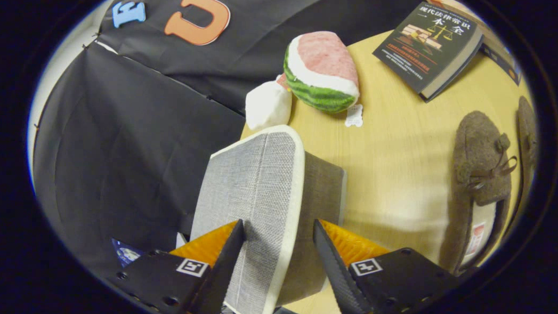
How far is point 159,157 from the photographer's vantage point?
813 mm

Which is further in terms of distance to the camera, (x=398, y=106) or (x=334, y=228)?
(x=398, y=106)

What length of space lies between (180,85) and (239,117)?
1.469 ft

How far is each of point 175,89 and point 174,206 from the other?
2.665 ft

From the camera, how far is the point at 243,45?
552 millimetres

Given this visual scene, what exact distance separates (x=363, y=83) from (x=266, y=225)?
0.371 m

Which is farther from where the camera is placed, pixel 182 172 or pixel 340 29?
pixel 182 172

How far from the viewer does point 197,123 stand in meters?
0.912

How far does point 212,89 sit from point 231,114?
22.4 cm

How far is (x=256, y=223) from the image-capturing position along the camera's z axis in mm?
133

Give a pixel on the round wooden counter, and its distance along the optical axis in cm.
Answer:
[396, 166], 21.3 cm

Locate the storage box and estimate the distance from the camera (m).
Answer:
(319, 193), 0.201 m

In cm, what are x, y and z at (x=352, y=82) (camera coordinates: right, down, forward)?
(12.6, -14.7, 25.2)

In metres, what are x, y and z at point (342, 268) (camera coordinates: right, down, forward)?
(0.033, 0.069, 0.068)

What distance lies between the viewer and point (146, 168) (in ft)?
2.537

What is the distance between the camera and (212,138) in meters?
0.980

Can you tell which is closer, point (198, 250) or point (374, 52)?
point (198, 250)

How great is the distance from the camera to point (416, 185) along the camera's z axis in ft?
0.582

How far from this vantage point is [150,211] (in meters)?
0.798
